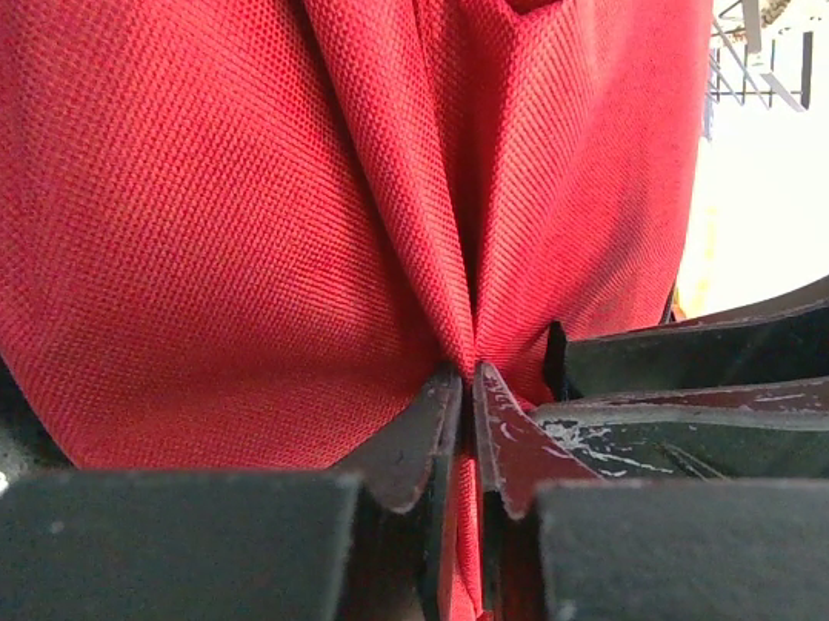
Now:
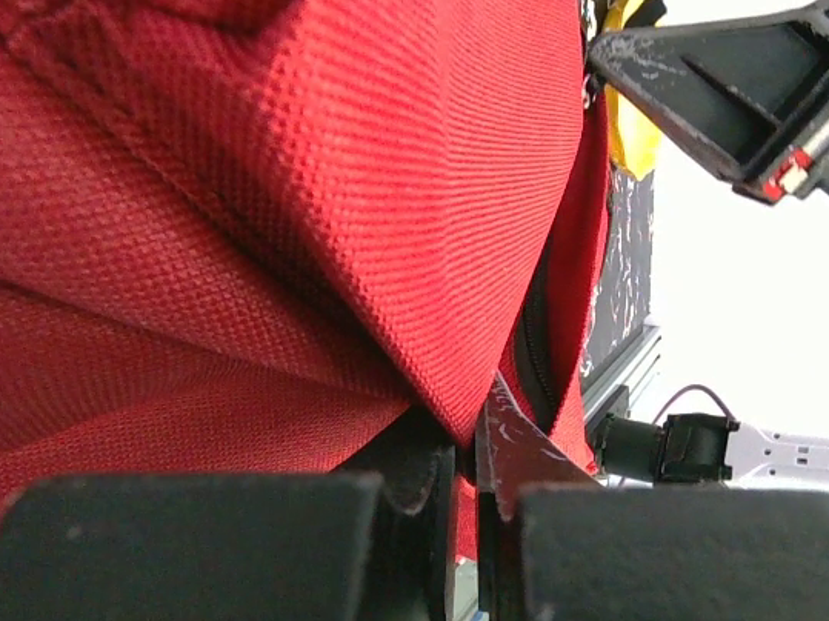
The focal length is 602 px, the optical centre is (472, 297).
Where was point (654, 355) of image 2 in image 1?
hidden
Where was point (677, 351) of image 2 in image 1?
hidden
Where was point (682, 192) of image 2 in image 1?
hidden
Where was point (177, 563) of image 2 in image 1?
on the gripper
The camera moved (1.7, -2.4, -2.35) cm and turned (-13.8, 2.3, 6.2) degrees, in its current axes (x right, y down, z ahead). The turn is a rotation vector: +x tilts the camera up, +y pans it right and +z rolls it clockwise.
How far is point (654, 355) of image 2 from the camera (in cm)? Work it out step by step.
In image 1: hidden, so can't triangulate
Estimated depth ~ 89.0 cm
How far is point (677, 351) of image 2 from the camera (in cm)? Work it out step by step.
In image 1: hidden, so can't triangulate
Estimated depth ~ 91.7 cm
